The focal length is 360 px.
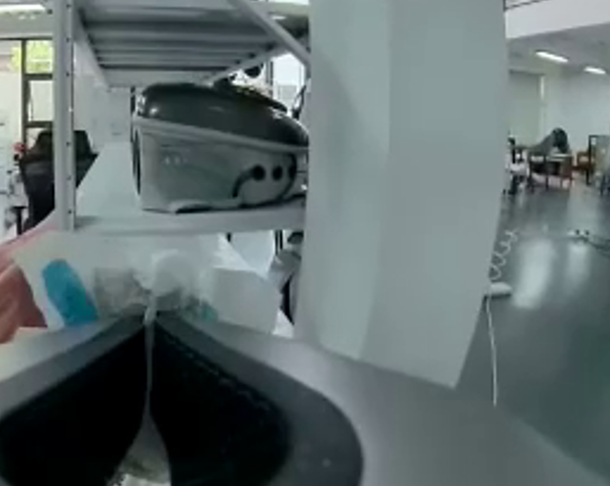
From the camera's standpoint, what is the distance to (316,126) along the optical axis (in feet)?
2.083

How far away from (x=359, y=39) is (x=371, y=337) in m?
0.434

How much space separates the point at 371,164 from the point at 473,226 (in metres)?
0.212

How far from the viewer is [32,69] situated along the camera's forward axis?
322.6cm

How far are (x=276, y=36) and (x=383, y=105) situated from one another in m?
0.293

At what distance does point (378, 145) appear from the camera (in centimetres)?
50.7

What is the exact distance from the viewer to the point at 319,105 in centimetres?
61.7

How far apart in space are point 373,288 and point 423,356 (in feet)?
0.640

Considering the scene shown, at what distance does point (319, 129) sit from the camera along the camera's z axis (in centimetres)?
62.8

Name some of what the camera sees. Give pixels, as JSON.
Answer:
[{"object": "packet", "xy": [115, 292]}, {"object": "white rack", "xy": [186, 22]}]

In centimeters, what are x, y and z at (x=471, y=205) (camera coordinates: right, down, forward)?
(26.1, -5.0, 59.2)

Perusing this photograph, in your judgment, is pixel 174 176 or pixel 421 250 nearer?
pixel 421 250

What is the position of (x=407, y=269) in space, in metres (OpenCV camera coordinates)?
(0.148, 0.039, 0.564)

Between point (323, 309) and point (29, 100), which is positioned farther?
point (29, 100)

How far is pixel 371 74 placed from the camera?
48.8cm

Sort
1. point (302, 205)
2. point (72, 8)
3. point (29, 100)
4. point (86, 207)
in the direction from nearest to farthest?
point (72, 8), point (86, 207), point (302, 205), point (29, 100)

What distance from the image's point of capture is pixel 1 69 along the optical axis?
301.3cm

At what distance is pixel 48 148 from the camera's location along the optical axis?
165.6cm
